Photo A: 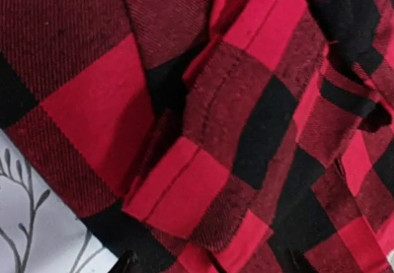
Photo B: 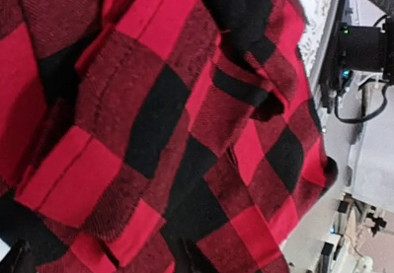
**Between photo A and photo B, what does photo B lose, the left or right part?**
Left.

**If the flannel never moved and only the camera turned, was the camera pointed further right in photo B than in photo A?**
Yes.

